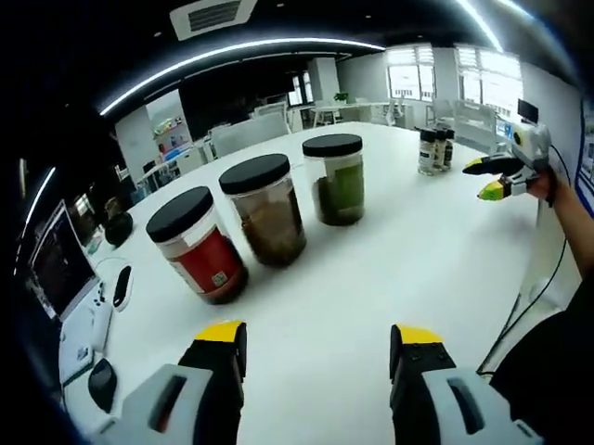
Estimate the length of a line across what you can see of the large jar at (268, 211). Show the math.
Real size: about 6.7 cm
Edge pixels: (241, 221), (296, 202)
Apparent size = sqrt((296 - 241)^2 + (221 - 202)^2) = 58 px
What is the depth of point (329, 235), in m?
0.281
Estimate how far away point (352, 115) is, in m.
3.864
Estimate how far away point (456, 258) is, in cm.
20.6
